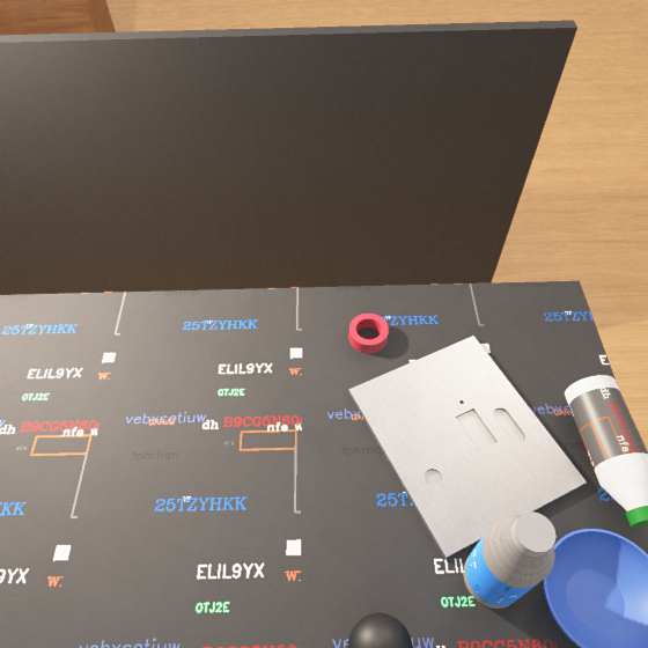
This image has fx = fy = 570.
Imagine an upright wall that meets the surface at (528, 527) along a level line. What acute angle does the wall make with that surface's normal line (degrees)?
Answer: 0
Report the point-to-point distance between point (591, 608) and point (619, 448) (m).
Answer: 0.154
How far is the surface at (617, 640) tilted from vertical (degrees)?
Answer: 57
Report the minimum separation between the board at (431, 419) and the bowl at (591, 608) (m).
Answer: 0.041
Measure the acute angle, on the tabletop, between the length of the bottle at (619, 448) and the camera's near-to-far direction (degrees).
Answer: 4
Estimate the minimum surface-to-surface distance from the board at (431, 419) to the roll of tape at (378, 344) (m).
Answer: 0.036
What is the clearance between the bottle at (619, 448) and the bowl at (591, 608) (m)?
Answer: 0.019
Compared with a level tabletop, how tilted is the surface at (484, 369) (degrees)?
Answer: 0
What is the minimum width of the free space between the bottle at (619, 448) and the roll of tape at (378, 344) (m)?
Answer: 0.212
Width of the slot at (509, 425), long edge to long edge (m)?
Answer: 0.018
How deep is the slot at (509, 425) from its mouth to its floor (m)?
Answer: 0.005
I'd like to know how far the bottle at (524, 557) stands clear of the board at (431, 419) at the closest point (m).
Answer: 0.006
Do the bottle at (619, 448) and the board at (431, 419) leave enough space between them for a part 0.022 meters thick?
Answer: no
